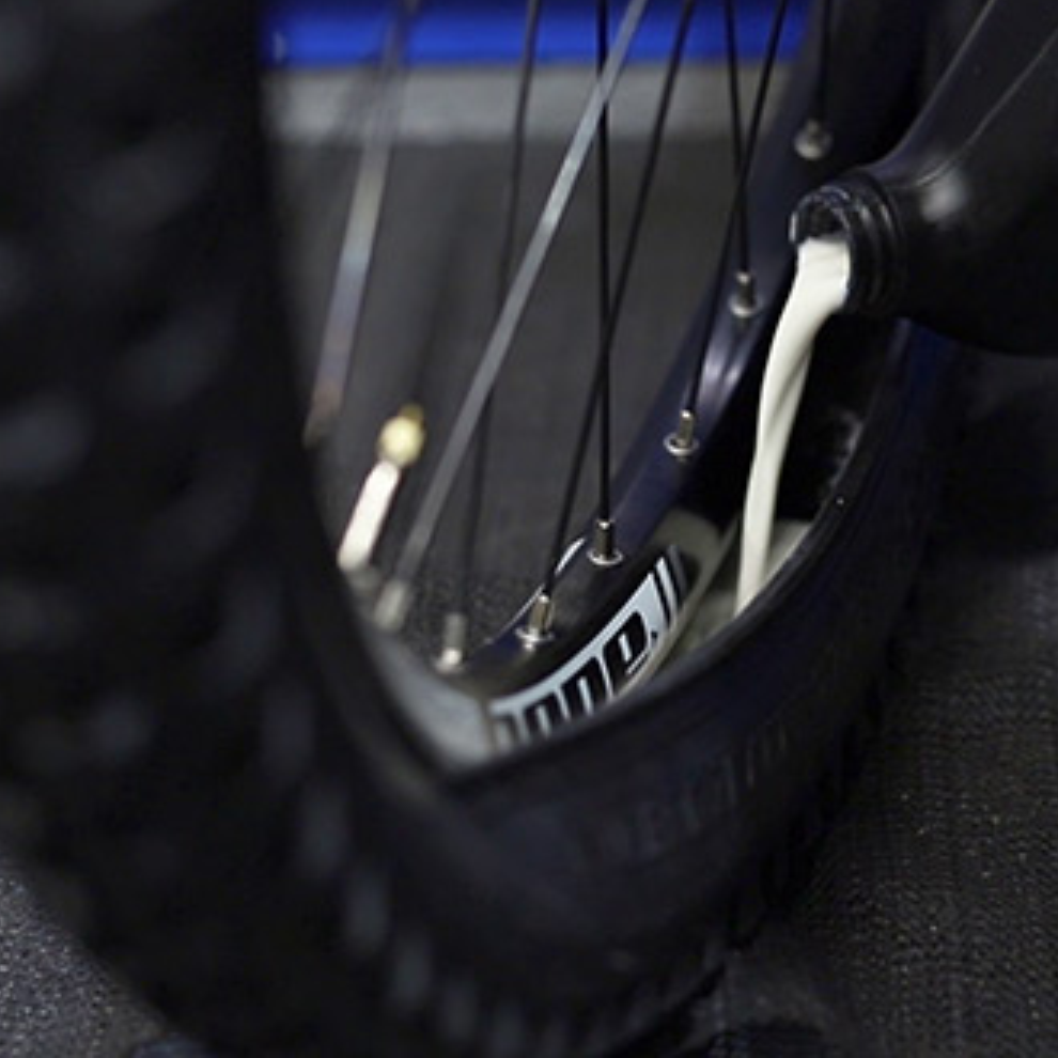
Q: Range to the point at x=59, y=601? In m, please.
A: About 0.413 meters.
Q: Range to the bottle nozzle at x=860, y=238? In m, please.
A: About 0.609 meters.
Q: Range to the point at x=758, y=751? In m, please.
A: About 0.572 meters.
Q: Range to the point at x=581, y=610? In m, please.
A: About 0.610 meters.
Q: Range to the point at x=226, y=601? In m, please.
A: About 0.424 meters.
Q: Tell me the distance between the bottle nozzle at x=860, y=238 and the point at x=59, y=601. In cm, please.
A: They're about 23.8 centimeters apart.
